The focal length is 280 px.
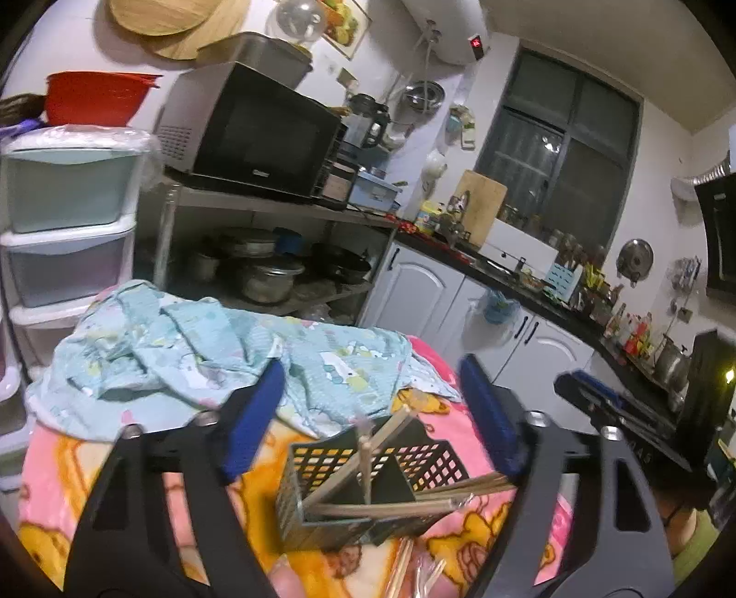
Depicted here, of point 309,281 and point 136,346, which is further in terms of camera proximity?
point 309,281

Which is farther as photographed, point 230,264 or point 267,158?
point 230,264

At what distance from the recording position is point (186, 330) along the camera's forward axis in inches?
14.45

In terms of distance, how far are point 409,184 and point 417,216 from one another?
0.274 meters

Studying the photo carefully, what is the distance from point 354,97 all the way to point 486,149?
1.344 m

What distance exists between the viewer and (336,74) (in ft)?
3.218

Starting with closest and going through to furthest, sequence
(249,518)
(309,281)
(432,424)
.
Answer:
(249,518) → (432,424) → (309,281)

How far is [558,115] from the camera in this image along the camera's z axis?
4.754ft

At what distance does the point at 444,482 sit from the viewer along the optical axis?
255mm

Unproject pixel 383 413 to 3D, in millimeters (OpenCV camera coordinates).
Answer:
(25, 189, 445)

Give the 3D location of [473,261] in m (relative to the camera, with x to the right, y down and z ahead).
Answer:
(0.580, -0.204, 1.489)

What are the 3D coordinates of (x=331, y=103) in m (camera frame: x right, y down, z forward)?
(-0.167, -0.896, 1.074)

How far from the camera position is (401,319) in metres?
1.536

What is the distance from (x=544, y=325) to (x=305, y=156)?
126.3 centimetres

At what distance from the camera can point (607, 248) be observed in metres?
1.397

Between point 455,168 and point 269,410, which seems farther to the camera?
point 455,168

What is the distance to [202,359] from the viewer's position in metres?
0.354

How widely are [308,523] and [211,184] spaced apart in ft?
2.141

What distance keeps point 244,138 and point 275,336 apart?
427 millimetres

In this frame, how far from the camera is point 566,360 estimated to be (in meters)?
1.162

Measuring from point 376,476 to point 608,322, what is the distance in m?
1.853

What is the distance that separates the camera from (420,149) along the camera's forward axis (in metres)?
1.567

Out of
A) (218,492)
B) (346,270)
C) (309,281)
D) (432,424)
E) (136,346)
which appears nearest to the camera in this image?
(218,492)
